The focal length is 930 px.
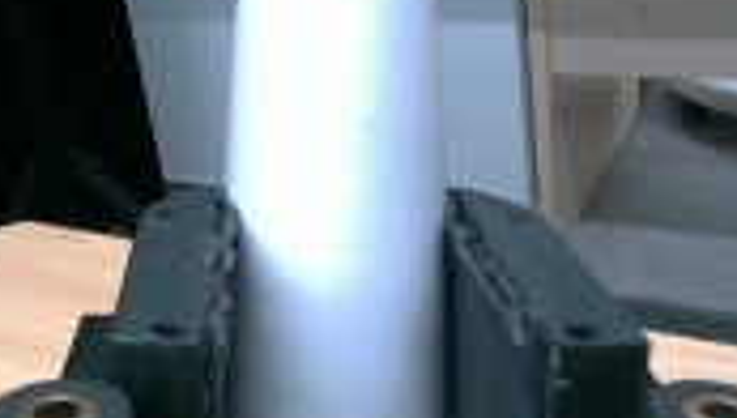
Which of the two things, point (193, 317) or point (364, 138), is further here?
point (364, 138)

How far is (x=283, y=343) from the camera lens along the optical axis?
0.310ft

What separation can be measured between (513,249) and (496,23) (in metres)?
1.30

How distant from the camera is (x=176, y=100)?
1.65 metres

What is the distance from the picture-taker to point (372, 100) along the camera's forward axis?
99 millimetres

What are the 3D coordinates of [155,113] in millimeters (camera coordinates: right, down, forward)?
(-398, -178, 1688)

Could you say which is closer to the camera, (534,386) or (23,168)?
(534,386)

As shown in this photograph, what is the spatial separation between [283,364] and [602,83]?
164.4cm

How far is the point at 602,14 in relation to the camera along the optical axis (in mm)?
1304

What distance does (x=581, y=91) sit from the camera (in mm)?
1555

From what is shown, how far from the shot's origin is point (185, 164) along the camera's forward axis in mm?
1723

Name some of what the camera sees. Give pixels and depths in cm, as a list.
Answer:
- white electric toothbrush (334, 339): 9.4 cm

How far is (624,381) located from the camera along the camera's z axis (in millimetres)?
77

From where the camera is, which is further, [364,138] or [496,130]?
[496,130]

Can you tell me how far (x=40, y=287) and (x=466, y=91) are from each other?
3.299 ft

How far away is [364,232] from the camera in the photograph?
9.6 cm

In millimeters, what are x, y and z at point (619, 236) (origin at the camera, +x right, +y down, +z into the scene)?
(397, 45, 1546)

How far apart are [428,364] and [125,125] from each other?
4.791 ft
